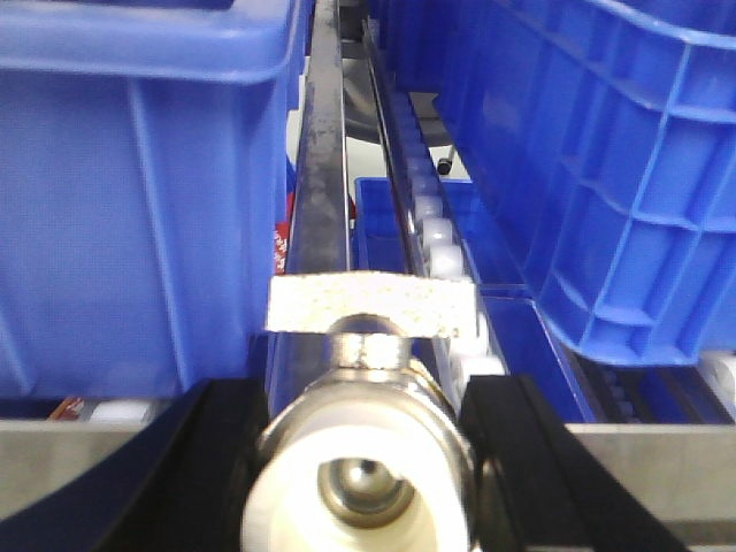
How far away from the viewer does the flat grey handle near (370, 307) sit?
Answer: 4.3 in.
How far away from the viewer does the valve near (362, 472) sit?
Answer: 3.8 in.
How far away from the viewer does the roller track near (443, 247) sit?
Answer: 15.7 in.
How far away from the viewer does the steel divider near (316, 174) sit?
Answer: 16.4 in.
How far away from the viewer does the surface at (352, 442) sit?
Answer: 3.4 in.
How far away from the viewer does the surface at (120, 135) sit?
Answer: 7.1 in.
